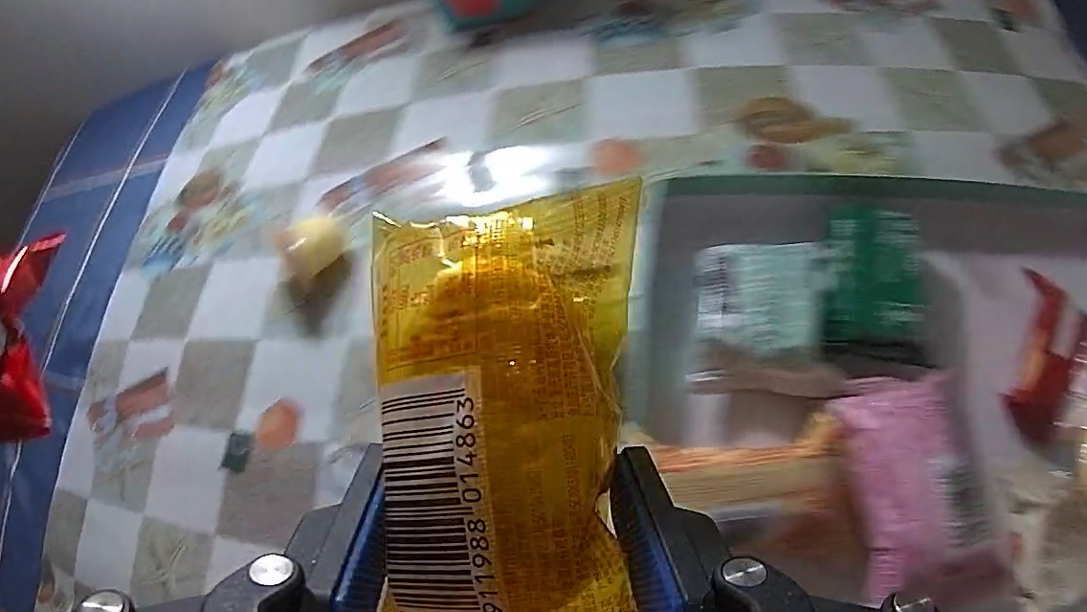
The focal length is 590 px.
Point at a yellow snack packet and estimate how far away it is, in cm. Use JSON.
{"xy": [498, 314], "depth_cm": 9.9}
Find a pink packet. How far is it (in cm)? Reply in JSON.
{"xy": [918, 491], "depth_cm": 16.5}
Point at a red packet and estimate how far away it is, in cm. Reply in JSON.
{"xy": [3, 405], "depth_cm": 13.3}
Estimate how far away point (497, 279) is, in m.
0.102
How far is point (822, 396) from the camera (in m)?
0.219
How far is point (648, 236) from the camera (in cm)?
28.6
